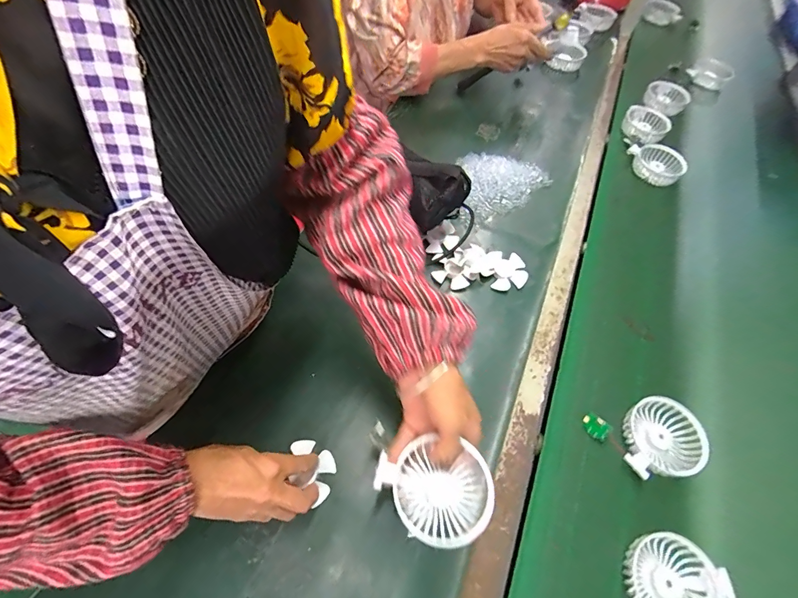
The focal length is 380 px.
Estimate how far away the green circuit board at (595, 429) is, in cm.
47.4
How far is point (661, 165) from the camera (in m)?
0.701
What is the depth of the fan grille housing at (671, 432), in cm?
45.9
